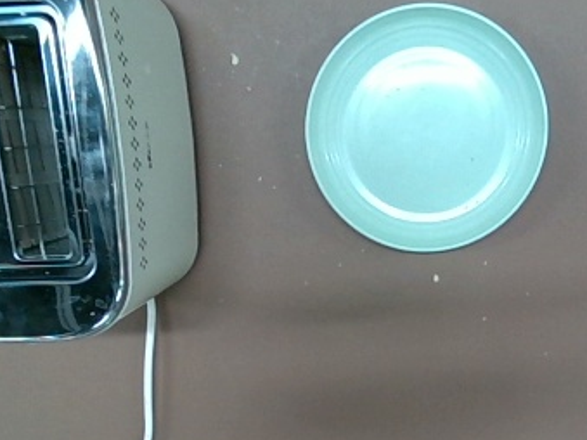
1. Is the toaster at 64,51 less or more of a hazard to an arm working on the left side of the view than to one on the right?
more
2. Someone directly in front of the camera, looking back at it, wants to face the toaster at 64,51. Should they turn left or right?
right
